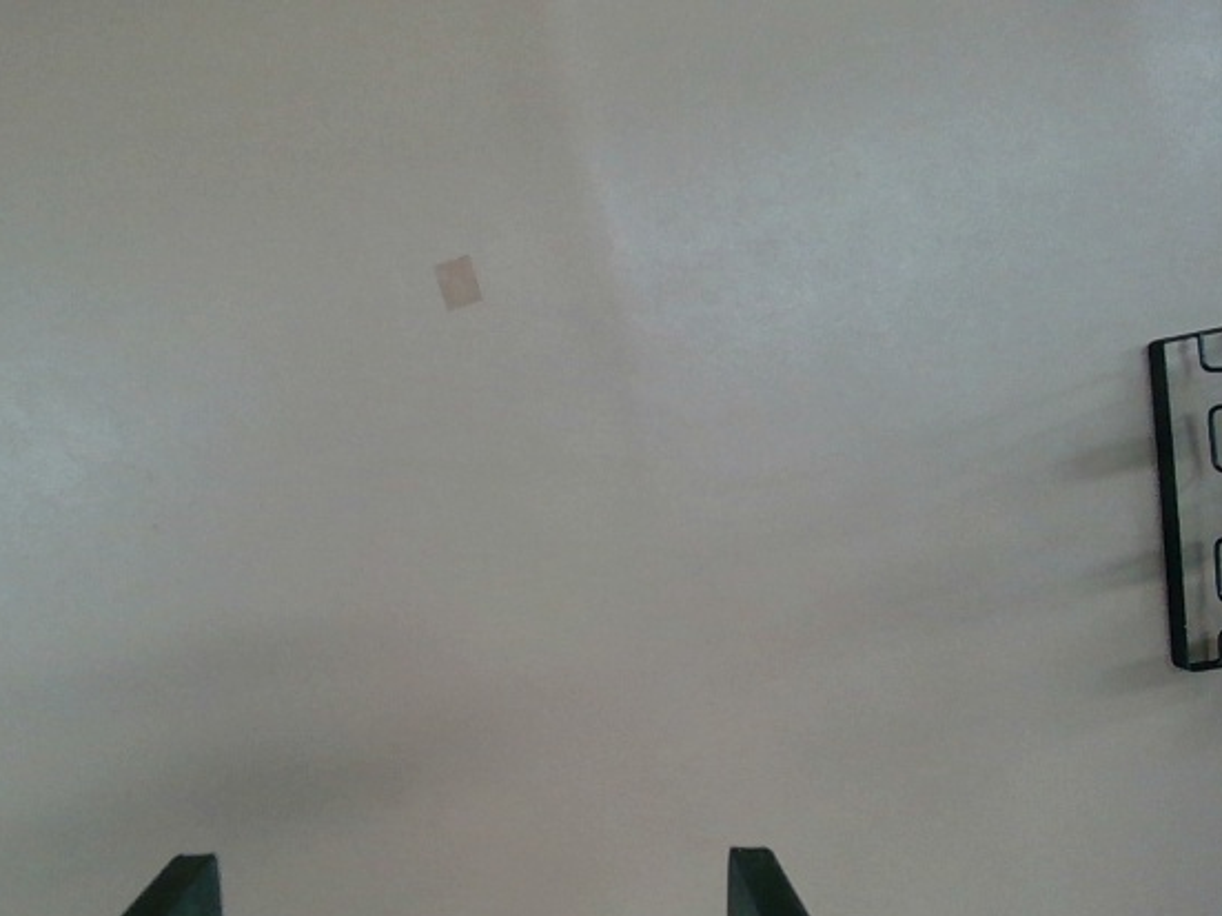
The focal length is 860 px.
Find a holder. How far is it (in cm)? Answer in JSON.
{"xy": [1196, 500], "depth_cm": 57.5}
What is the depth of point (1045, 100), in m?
0.544
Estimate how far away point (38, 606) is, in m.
0.567
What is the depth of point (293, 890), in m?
0.594
